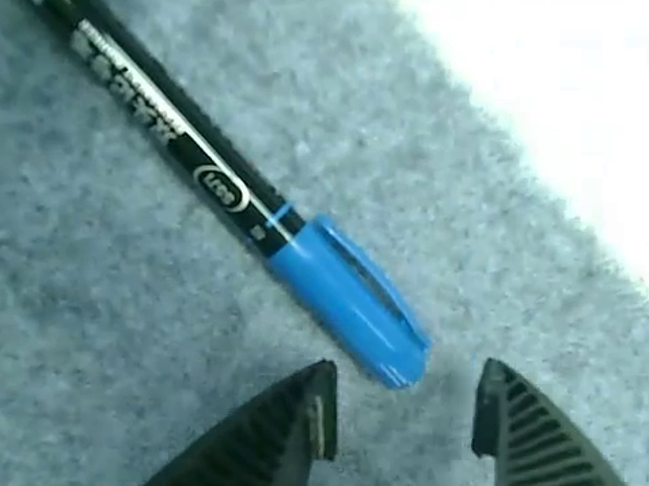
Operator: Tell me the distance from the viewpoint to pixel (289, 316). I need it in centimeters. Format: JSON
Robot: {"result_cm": 13.6}
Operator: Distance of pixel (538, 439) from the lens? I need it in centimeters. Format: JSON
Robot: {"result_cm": 9.8}
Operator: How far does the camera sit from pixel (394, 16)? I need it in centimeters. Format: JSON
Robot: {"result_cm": 12.0}
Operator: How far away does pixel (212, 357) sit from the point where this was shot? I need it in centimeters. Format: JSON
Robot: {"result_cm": 13.9}
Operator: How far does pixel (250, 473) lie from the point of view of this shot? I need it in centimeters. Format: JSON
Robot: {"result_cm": 9.4}
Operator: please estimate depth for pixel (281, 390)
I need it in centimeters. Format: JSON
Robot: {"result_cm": 11.3}
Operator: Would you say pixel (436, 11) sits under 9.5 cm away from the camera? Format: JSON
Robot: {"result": false}
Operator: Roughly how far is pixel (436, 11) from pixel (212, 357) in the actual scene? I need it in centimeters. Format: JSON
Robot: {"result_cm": 8.7}
